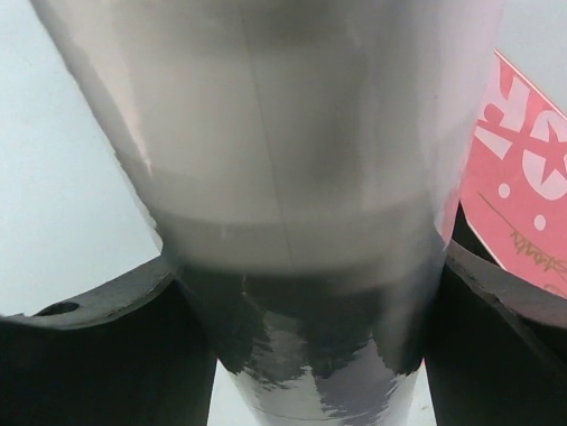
end effector tip to the tube located at (278,62) distance: 10.0 centimetres.
